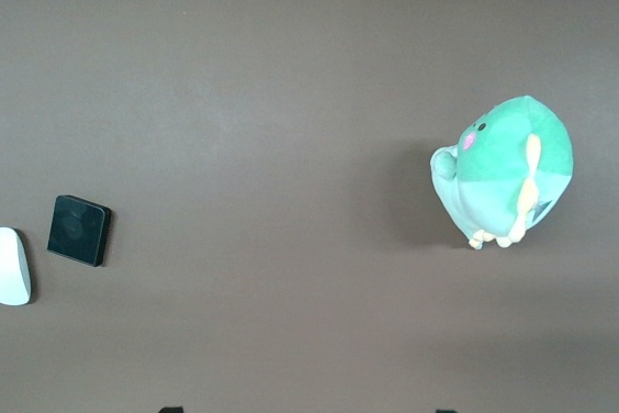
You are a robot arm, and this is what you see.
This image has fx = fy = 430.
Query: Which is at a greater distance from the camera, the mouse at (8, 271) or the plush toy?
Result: the mouse
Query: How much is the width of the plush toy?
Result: roughly 10.8 cm
